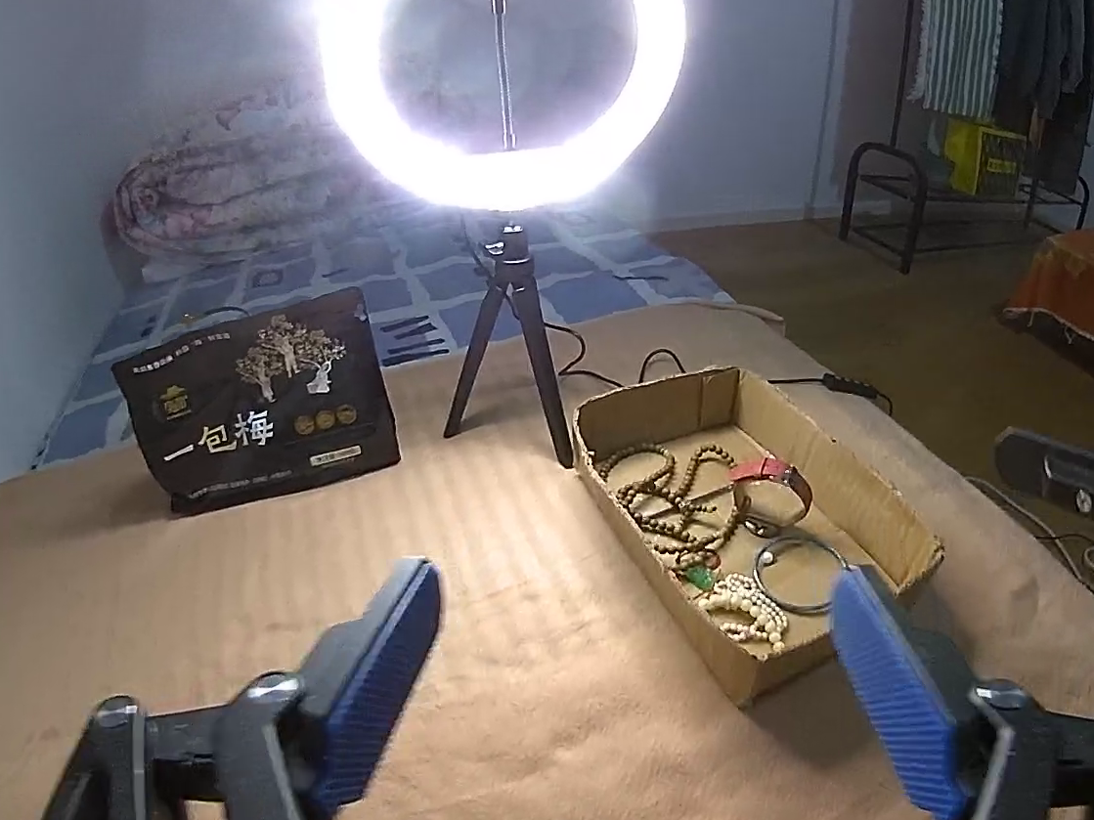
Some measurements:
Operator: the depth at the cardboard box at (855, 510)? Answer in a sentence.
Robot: In camera coordinates, the cardboard box at (855, 510) has a depth of 17 inches.
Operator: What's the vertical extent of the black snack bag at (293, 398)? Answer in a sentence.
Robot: The black snack bag at (293, 398) stands 6 inches high.
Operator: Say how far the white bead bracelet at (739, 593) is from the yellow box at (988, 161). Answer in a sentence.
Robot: Measured in 3D, the distance from the white bead bracelet at (739, 593) to the yellow box at (988, 161) is 85 inches.
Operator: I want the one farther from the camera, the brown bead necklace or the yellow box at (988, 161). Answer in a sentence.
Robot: Comparing the yellow box at (988, 161) and the brown bead necklace, the more distant object is the yellow box.
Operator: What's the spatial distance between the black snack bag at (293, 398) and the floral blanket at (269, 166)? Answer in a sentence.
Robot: Going straight from the black snack bag at (293, 398) to the floral blanket at (269, 166) covers 29 inches.
